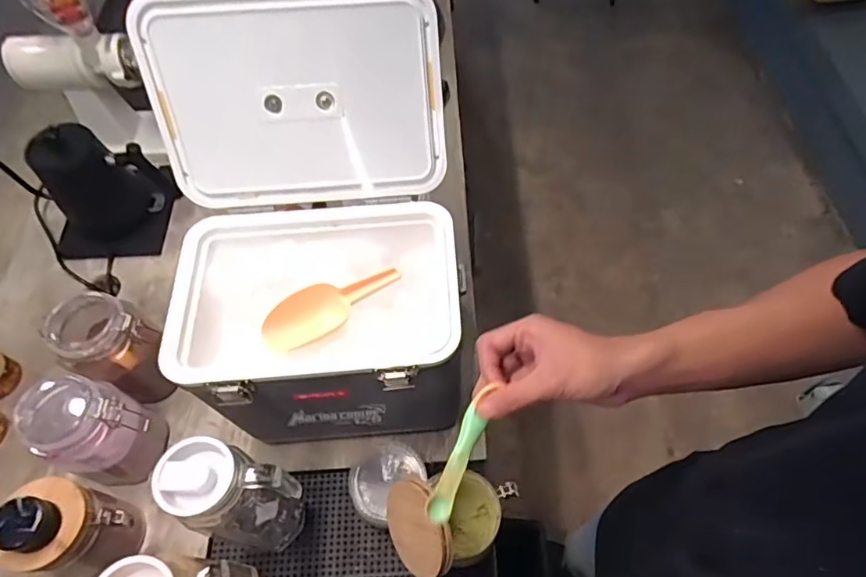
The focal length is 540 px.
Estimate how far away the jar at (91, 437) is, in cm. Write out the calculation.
Edges: (21, 394), (156, 463)
Actual size ≈ 19.9 cm
Apparent size = √((156 − 21)² + (463 − 394)²) = 152 px
Distance from the camera = focal length × actual size ÷ apparent size = 540 × 19.9 ÷ 152 = 70.7 cm
